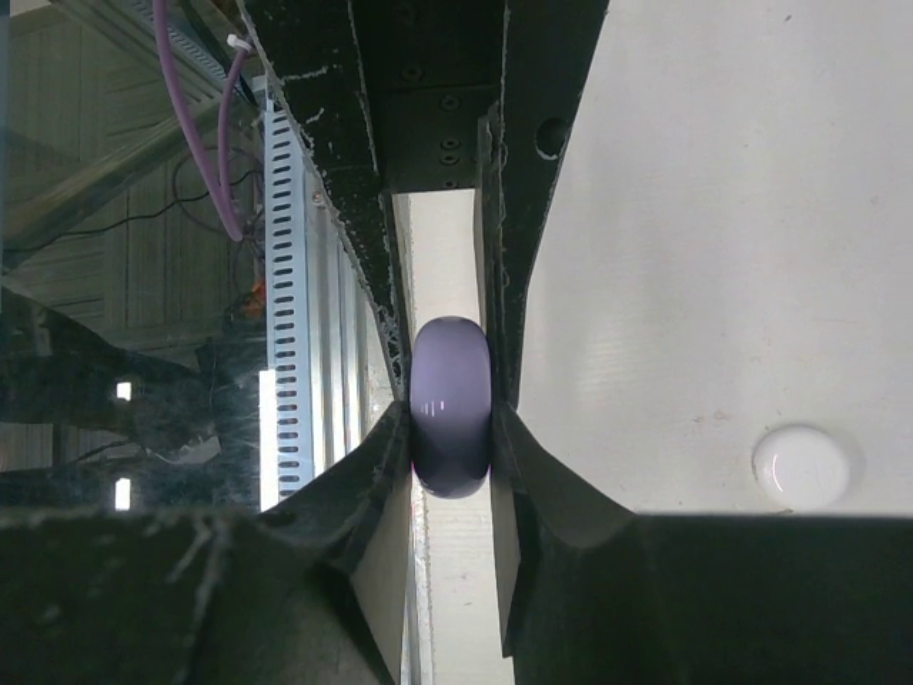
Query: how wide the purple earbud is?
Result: 1.9 centimetres, roughly.
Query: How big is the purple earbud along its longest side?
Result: 4.6 centimetres or so.
